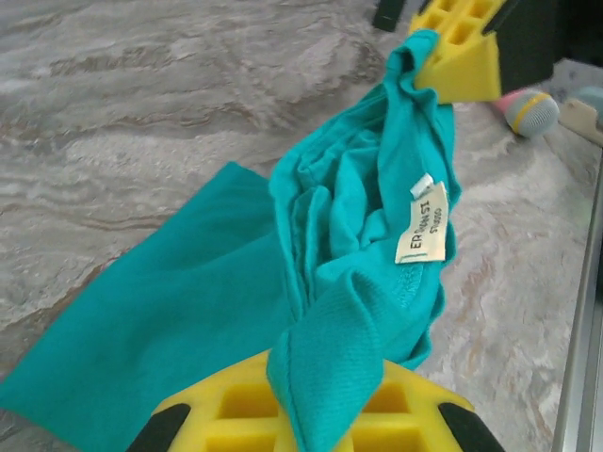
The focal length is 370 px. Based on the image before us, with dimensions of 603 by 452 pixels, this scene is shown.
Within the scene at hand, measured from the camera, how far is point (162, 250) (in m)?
0.250

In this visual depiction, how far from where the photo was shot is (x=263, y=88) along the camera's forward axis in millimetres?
400

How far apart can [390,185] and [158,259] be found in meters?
0.166

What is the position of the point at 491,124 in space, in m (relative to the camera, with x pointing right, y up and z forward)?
(0.231, 0.127, 0.458)

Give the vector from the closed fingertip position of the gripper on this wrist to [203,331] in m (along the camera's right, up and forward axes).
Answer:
(-0.062, -0.027, 0.126)

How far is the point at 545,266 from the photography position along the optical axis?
33.1 cm

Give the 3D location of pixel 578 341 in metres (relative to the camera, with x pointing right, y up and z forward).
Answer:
(0.215, -0.091, 0.289)

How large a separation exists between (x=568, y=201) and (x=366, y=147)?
343 millimetres

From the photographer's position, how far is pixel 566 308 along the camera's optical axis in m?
0.307

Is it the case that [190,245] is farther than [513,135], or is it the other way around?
[513,135]

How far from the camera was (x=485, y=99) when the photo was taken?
6.85 inches

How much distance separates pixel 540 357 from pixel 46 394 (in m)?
0.319

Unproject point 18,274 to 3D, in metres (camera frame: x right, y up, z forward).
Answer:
(-0.179, -0.030, 0.227)

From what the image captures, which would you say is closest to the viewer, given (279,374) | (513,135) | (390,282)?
(279,374)

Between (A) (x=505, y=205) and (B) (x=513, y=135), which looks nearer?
(A) (x=505, y=205)

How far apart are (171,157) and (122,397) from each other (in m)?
0.191

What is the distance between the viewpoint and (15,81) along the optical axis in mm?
325

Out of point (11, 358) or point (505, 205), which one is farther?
point (505, 205)

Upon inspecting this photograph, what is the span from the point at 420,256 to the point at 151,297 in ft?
0.554

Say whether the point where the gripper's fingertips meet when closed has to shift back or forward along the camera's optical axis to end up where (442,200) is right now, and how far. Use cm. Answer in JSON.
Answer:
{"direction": "forward", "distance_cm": 4.8}

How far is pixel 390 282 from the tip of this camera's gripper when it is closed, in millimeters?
44

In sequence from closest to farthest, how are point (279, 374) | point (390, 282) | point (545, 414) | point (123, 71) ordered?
1. point (279, 374)
2. point (390, 282)
3. point (545, 414)
4. point (123, 71)

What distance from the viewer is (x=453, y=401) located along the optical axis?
0.206 feet

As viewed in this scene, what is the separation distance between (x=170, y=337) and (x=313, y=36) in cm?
43.8

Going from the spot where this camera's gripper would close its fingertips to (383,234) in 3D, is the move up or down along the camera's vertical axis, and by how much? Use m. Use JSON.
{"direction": "up", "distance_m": 0.032}

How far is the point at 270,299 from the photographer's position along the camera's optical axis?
23.4cm

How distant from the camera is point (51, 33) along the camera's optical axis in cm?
37.7
